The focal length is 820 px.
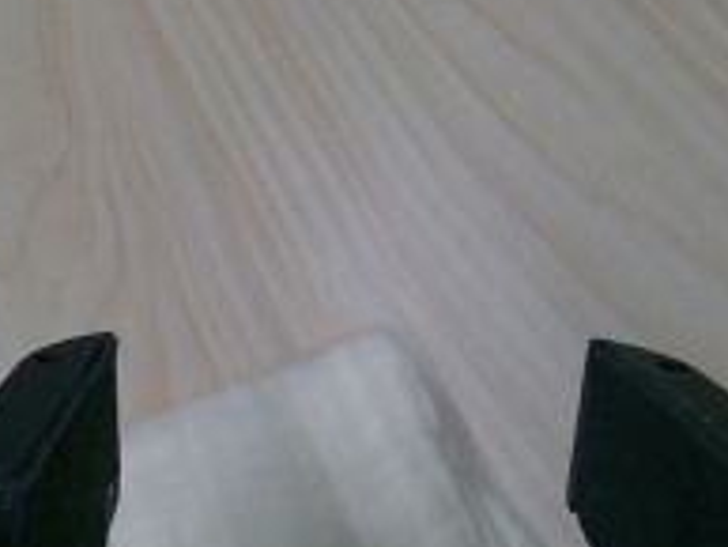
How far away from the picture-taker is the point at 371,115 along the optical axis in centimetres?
20.6

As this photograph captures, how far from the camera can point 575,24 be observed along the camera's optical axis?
0.728 feet

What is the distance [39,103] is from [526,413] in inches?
5.62

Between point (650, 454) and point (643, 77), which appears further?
point (643, 77)

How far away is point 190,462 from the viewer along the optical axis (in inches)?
6.21

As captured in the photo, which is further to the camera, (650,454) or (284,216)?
(284,216)

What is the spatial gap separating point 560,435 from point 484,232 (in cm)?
4.9

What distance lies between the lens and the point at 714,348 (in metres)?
0.174

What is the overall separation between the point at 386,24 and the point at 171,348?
4.19 inches

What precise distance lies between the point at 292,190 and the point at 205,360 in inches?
1.86

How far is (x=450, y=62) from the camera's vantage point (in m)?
0.215

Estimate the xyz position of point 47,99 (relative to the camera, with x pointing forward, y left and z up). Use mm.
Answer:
(208, 83, 45)

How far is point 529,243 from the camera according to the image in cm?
18.6

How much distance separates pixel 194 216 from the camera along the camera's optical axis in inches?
7.44

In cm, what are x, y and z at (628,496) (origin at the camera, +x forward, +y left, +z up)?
(8.9, -2.8, -2.4)

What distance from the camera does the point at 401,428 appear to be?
0.534 ft

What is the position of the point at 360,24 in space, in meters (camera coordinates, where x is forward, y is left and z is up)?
(0.222, 0.002, 0.065)

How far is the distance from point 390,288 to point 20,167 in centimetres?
9.7

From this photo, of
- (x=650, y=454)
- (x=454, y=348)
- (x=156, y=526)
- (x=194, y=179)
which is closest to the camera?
(x=650, y=454)

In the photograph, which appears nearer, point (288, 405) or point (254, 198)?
point (288, 405)

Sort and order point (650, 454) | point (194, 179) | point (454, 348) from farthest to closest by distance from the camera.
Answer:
point (194, 179) → point (454, 348) → point (650, 454)

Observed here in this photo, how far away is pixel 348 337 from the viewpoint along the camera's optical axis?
0.568 ft

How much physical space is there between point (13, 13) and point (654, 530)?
21.5cm
